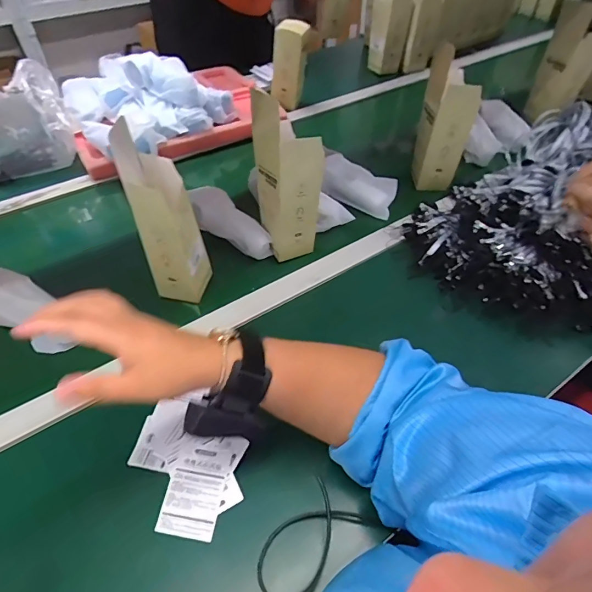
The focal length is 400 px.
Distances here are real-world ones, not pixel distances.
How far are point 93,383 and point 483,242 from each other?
0.536 metres

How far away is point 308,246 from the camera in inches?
24.71

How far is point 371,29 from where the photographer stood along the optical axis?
112.9cm

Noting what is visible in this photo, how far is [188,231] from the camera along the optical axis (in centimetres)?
50.7

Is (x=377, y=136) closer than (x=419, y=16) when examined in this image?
No

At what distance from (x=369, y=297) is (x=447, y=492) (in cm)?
43.0

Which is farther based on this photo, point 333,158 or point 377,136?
point 377,136

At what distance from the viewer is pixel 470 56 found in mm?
1227

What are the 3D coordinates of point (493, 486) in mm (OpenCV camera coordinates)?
(118, 113, 238)

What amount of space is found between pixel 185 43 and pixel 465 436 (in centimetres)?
123.8

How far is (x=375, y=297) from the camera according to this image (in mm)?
665

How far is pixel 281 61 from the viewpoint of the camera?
91.8 centimetres

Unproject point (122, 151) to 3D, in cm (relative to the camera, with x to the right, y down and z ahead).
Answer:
(-18.7, -15.6, 43.2)

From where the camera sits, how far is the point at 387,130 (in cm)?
132.2

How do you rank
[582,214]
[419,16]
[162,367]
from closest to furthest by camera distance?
[162,367], [582,214], [419,16]

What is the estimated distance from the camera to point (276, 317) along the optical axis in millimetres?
832

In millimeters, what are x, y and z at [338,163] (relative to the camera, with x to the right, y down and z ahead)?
(77, -240, 728)

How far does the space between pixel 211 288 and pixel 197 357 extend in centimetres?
45.2

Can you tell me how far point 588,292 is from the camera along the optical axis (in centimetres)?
53.6

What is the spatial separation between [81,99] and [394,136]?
35.75 inches

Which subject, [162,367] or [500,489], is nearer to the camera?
[500,489]

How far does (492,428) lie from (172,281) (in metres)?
0.418

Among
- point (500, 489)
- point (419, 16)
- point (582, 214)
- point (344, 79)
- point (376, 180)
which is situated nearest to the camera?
point (500, 489)
